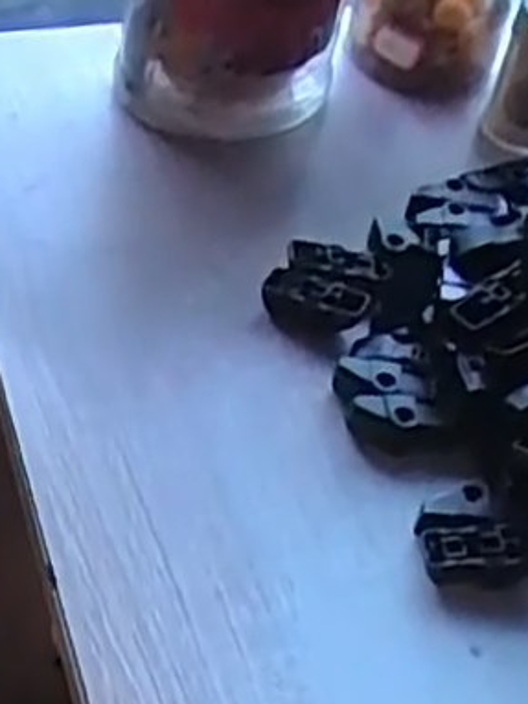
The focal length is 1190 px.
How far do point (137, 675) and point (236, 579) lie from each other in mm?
55

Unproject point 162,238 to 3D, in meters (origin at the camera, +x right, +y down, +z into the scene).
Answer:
(-0.050, -0.055, 0.588)

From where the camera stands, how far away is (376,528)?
0.48m

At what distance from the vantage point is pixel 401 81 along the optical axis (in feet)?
2.29

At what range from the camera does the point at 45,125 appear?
0.63 m

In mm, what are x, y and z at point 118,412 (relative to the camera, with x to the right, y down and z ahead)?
(-62, 26, 502)

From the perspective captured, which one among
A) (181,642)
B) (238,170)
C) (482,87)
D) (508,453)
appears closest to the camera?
(181,642)

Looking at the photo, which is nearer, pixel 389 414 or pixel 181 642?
pixel 181 642

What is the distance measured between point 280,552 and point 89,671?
0.295 feet

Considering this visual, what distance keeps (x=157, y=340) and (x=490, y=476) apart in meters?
0.16

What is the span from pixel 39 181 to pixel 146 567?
23.2 cm

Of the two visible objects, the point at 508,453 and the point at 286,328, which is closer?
the point at 508,453

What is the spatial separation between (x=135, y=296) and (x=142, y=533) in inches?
5.65

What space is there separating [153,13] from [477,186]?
0.601 ft

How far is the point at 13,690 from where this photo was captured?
1.24 metres

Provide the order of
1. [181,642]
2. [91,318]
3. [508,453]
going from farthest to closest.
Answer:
[91,318]
[508,453]
[181,642]

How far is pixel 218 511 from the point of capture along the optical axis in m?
0.47

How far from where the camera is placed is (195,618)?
0.43m

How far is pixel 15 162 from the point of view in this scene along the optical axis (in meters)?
0.60

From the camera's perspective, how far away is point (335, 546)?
46.8cm

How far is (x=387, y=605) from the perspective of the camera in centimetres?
45.3

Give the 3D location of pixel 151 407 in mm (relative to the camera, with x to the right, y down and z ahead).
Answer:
(-48, 24, 510)
